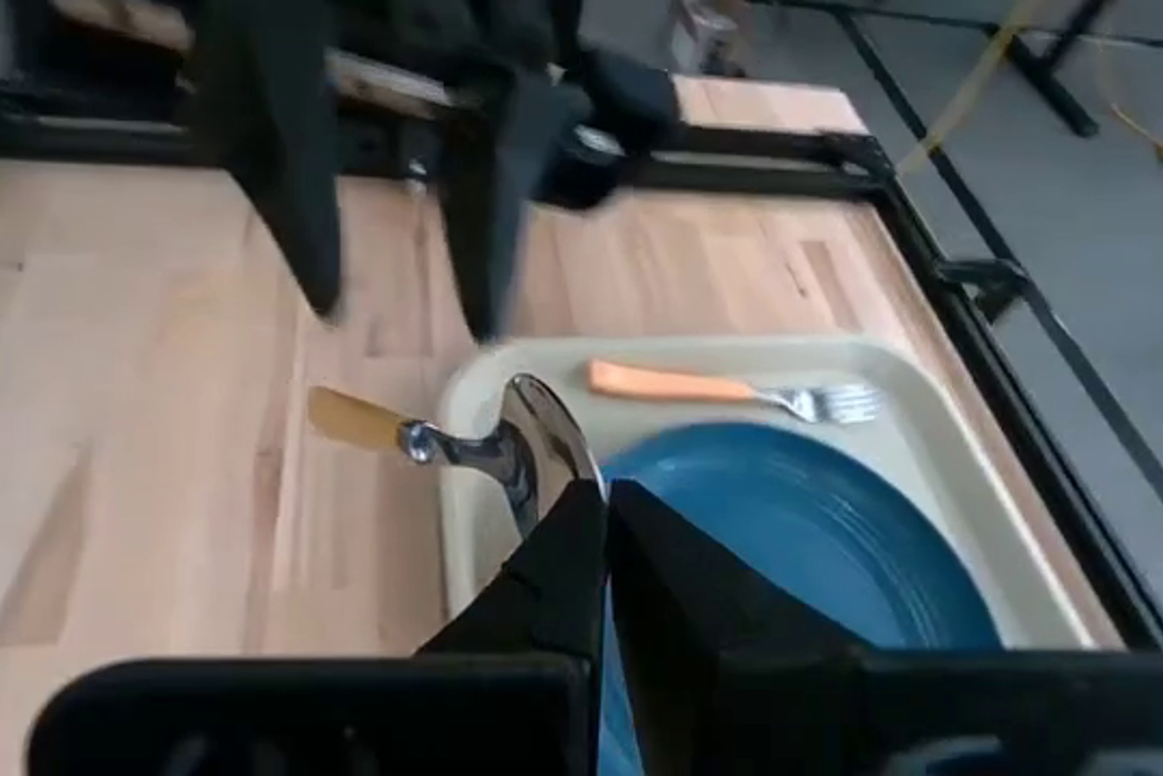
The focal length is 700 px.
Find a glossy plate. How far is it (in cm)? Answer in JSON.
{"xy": [780, 496], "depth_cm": 42.8}
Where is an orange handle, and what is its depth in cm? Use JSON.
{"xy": [619, 380], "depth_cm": 45.8}
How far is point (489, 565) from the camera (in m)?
0.384
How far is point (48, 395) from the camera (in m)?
0.406
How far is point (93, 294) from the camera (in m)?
0.453
